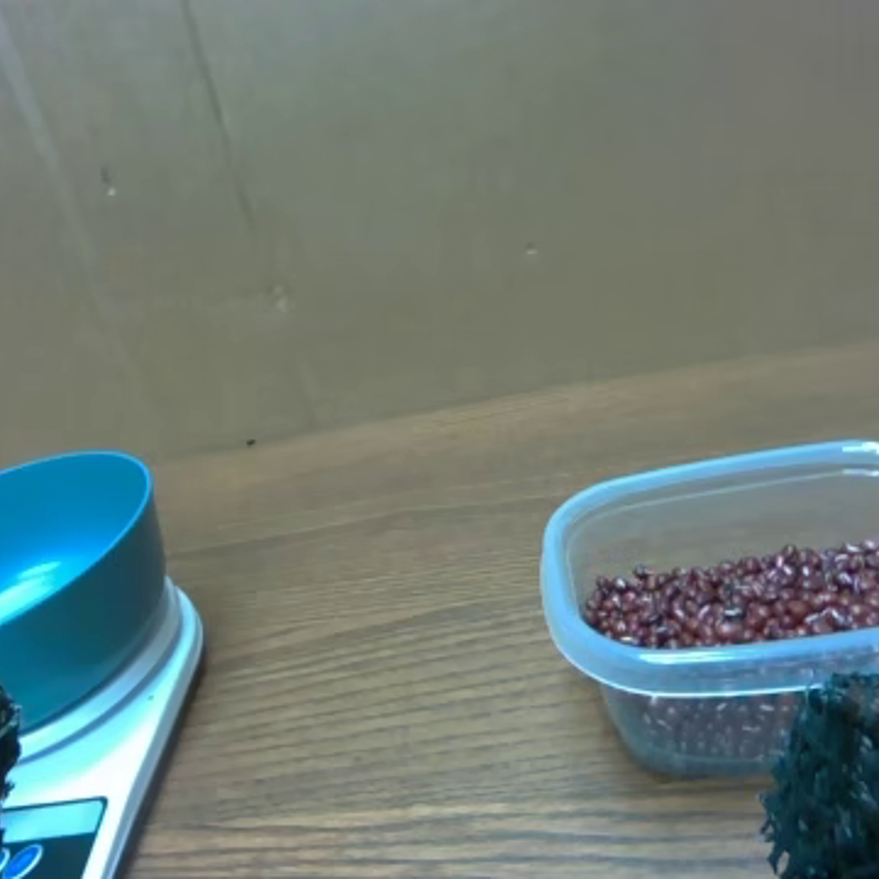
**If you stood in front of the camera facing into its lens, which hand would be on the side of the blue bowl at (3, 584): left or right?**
Right

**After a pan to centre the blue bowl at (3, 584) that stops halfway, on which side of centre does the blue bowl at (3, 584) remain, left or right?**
Left

